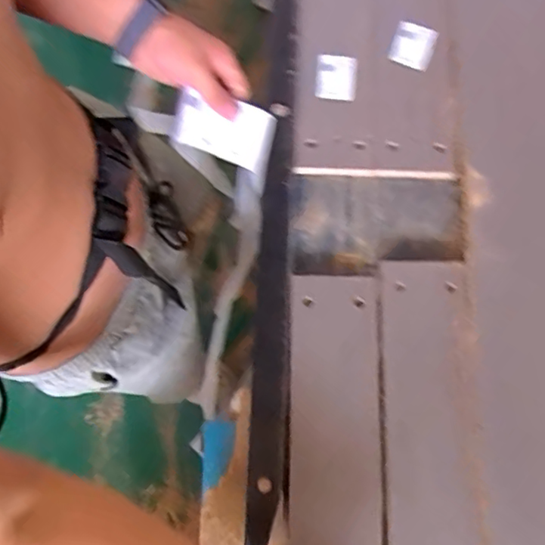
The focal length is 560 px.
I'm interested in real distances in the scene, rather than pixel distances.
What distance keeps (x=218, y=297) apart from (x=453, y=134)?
0.789 meters

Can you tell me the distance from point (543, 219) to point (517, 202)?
2.33 inches

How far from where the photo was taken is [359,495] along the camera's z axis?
1.974 feet

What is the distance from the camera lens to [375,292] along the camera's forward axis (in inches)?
26.03

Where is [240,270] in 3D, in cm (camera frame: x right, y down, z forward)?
(-7.4, -0.5, 130.2)

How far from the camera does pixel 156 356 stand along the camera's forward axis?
68.0 cm

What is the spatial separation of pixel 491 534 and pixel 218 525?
1.058ft

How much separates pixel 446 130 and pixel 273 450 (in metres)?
0.444

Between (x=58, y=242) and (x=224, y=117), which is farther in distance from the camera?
(x=224, y=117)

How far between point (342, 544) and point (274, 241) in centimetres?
34.7

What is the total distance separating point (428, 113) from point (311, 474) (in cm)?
46.5

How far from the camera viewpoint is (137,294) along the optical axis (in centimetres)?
62.0

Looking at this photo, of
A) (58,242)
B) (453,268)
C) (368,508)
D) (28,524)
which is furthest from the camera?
(453,268)

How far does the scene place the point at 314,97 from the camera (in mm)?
721

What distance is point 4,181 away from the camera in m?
0.331

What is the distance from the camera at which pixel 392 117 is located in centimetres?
71.6

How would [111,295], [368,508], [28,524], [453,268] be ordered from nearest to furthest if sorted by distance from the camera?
[28,524]
[111,295]
[368,508]
[453,268]

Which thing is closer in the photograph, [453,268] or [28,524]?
[28,524]

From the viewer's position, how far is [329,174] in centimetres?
71.8

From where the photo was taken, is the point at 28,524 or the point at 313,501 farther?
the point at 313,501

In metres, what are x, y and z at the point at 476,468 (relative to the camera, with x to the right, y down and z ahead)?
(0.226, 0.217, 0.608)

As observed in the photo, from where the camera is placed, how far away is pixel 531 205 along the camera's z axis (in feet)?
3.451

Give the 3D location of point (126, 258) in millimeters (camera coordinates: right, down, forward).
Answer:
(-134, -13, 514)
